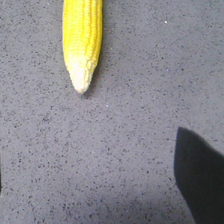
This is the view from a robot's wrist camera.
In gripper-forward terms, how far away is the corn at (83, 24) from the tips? around 213 millimeters
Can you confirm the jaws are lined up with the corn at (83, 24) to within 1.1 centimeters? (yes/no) no
